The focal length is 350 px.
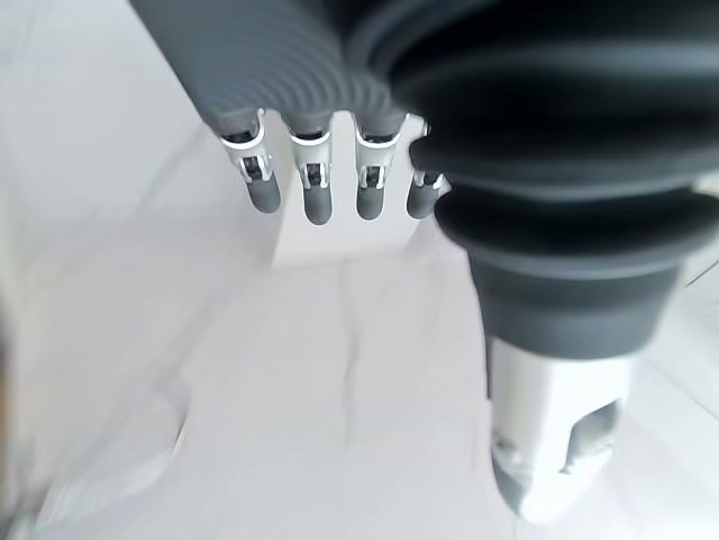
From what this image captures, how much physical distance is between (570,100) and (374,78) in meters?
0.039

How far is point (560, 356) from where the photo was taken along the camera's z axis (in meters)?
0.063

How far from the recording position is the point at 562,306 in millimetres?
60

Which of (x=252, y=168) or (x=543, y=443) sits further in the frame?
(x=252, y=168)

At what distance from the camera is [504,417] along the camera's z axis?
77mm

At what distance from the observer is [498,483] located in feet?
0.429

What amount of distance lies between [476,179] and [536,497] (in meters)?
0.091

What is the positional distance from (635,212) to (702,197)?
1.2 centimetres

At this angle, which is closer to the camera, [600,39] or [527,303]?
[600,39]

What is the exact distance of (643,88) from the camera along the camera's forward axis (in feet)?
0.142

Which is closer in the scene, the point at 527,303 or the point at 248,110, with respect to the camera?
the point at 527,303

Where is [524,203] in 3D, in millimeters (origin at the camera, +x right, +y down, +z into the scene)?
(26, -14, 57)

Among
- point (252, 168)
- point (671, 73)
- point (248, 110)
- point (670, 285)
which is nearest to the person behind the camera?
point (671, 73)

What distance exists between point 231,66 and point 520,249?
71mm

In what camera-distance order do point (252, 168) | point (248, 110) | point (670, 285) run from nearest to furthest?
point (670, 285)
point (248, 110)
point (252, 168)

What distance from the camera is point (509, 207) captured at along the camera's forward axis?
60 millimetres

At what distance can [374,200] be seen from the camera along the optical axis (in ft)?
0.569

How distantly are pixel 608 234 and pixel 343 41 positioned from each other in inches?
2.23

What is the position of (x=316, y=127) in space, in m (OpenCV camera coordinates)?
(-0.016, -0.051, 0.111)

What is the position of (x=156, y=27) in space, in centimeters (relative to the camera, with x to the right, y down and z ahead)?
(-4.1, -5.1, 6.7)

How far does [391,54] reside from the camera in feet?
0.204

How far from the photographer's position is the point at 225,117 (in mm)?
96
